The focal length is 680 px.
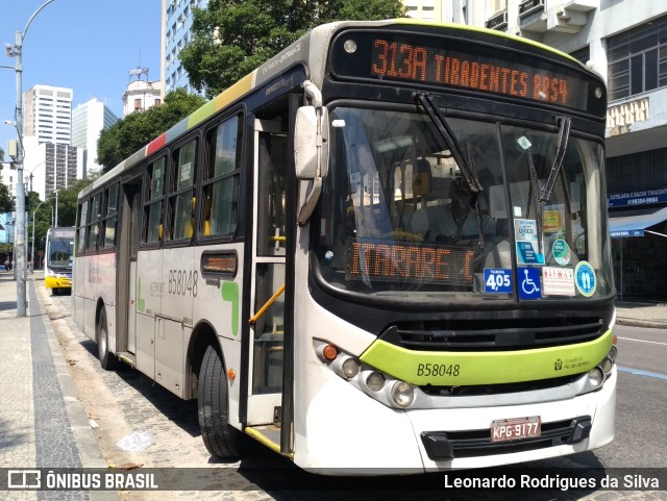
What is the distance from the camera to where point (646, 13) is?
20.7m

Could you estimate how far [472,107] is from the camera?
439 centimetres

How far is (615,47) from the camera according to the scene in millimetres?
22234

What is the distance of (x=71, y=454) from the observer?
5.65 m

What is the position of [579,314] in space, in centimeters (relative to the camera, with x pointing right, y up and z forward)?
(161, -41, 445)

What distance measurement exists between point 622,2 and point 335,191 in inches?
837

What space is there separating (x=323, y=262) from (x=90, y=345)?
11.1 meters

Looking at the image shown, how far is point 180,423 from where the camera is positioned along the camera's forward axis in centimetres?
725

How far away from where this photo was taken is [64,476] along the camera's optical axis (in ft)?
16.8

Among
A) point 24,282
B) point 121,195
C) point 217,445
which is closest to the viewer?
point 217,445

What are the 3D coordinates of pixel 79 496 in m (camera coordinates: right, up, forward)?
(-1.77, -1.72, 4.76)

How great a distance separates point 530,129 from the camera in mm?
4590

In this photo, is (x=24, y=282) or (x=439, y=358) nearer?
(x=439, y=358)

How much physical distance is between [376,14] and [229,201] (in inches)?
864

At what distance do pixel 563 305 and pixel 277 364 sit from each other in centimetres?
201

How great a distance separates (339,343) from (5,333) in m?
13.1

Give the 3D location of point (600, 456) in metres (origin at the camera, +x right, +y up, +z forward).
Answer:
(2.21, -1.71, 5.65)

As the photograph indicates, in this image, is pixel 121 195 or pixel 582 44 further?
pixel 582 44

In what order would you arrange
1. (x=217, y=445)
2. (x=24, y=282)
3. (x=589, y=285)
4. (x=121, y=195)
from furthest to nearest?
1. (x=24, y=282)
2. (x=121, y=195)
3. (x=217, y=445)
4. (x=589, y=285)

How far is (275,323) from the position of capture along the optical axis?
16.1ft

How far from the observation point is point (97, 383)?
965 centimetres

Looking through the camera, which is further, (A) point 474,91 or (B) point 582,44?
(B) point 582,44

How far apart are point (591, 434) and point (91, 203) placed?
382 inches
